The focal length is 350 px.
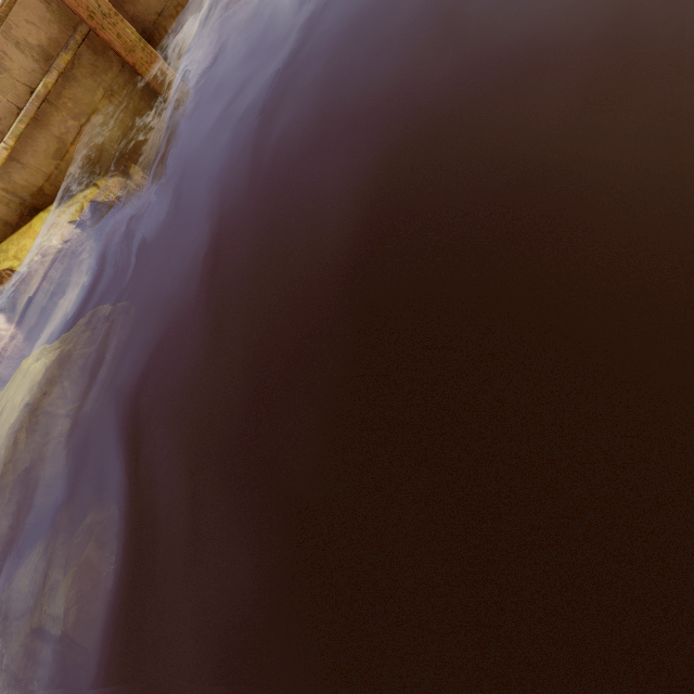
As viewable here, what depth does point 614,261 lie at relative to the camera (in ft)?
5.79

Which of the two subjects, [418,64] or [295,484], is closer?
[295,484]

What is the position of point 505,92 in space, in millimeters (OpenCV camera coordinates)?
(1168, -1869, 2551)

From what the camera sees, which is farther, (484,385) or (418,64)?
(418,64)

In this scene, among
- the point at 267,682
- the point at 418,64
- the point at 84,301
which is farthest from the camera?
the point at 84,301

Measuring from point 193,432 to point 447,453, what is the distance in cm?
231

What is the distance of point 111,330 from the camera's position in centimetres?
416

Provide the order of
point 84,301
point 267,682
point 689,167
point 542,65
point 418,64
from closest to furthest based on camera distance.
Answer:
1. point 689,167
2. point 267,682
3. point 542,65
4. point 418,64
5. point 84,301

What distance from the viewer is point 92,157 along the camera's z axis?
5.79 meters

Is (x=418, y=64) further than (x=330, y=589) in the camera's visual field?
Yes

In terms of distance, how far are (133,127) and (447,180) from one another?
19.7 ft

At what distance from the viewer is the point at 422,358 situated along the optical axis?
7.08 feet

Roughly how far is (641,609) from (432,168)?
9.11ft

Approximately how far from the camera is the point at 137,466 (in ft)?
11.3

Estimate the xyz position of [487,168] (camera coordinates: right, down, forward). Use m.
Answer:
(0.97, -1.23, 2.40)

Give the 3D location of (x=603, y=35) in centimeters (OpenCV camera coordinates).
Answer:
(168, -204, 227)

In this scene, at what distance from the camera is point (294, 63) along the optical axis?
15.8 ft

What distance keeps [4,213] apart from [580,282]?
794 cm

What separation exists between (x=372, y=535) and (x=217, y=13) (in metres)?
7.78

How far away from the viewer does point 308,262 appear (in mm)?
3100

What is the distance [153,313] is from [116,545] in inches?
100

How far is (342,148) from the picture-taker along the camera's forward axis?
3449 millimetres

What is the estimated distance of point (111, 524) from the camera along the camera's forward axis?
9.15 feet
